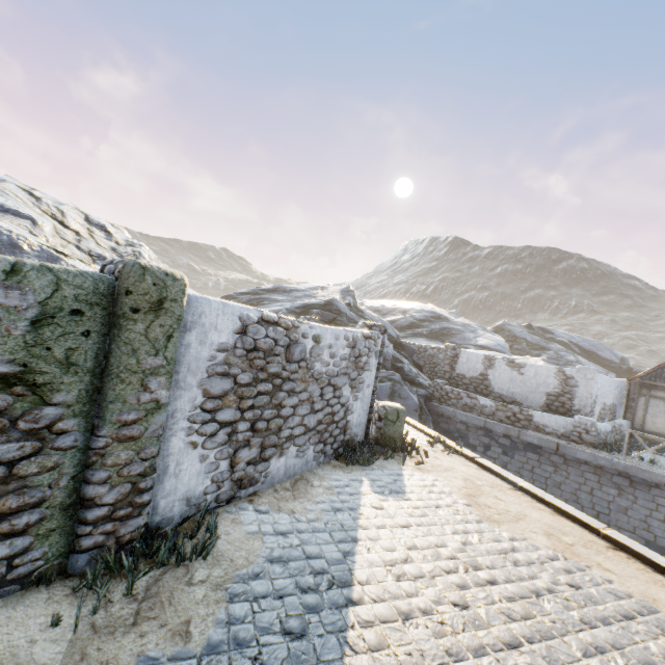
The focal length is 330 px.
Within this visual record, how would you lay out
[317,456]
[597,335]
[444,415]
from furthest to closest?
[597,335] → [444,415] → [317,456]

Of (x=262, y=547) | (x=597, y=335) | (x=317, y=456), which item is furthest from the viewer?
(x=597, y=335)

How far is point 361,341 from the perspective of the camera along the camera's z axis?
766 centimetres

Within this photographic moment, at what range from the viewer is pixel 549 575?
186 inches

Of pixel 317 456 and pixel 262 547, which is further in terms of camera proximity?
pixel 317 456

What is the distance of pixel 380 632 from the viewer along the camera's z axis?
332 centimetres

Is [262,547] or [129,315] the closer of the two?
[129,315]

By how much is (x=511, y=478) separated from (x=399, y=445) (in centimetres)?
270

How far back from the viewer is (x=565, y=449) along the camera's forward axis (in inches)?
524

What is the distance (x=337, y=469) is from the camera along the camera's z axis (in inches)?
276

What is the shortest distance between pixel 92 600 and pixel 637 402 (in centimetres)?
2196

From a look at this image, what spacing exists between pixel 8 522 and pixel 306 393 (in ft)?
13.4

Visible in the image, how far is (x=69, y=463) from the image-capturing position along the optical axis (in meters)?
3.24

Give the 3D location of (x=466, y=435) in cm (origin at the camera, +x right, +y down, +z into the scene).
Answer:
(646, 500, 1609)

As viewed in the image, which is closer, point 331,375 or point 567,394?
point 331,375

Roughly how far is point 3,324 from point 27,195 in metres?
10.8

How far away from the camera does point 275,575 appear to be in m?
3.81

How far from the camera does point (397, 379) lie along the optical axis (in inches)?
655

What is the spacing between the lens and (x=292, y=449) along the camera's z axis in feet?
20.2

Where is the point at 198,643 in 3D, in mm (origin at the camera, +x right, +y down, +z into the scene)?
(-1159, 2702, 2887)

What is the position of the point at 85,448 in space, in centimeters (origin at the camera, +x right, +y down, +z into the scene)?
(-249, 117, 335)

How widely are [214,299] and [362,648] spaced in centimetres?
404

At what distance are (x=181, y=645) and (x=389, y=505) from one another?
3821 millimetres
